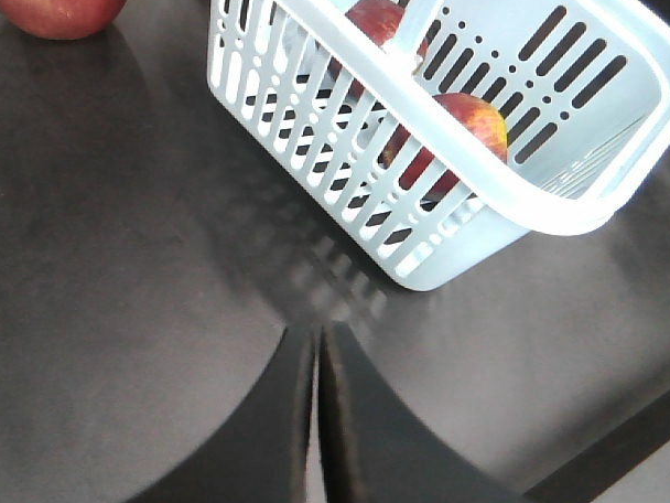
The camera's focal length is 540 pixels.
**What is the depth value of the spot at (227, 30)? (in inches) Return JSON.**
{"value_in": 13.7}

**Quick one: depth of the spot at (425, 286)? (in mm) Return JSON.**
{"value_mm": 362}

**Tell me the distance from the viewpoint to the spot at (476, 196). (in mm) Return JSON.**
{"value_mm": 283}

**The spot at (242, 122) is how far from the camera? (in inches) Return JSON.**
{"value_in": 15.5}

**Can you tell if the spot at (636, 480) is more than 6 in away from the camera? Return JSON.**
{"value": true}

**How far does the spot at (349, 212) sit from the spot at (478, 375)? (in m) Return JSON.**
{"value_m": 0.135}

